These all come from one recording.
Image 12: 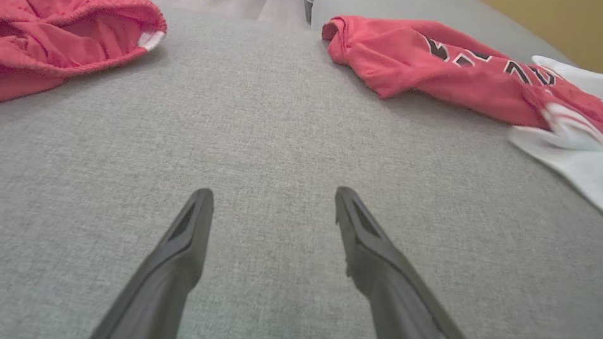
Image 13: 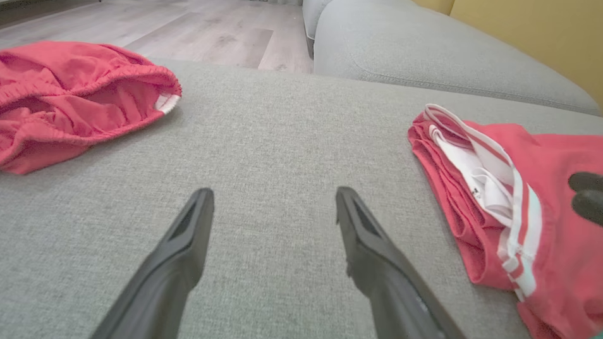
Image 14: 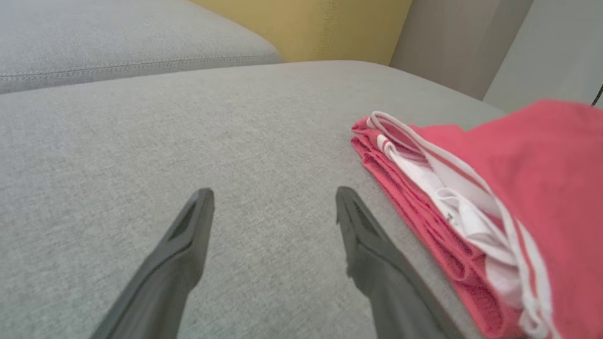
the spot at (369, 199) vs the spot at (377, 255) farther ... spot at (369, 199)
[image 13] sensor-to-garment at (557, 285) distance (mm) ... 155
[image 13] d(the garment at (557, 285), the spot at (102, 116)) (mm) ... 306
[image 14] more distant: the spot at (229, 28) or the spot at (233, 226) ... spot at (229, 28)
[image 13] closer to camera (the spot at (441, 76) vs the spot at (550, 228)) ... spot at (550, 228)
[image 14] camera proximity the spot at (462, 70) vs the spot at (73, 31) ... spot at (73, 31)
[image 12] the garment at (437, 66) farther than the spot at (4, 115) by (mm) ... 78
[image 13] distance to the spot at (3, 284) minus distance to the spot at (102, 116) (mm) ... -96
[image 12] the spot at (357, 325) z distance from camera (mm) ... 132
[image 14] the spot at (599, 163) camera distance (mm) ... 222
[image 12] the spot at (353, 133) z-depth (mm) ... 217
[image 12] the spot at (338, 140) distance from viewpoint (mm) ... 208
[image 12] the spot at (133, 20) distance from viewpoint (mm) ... 237
